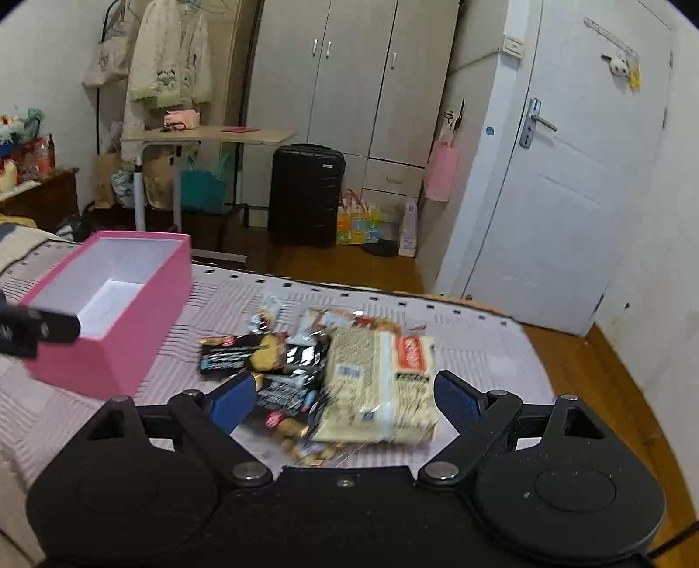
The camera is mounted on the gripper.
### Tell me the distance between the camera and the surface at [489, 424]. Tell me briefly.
0.07 m or so.

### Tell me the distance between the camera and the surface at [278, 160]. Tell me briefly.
1.48 m or so.

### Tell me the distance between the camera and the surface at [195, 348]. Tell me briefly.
0.44 m or so.

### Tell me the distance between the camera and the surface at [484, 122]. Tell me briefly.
1.04 m or so.

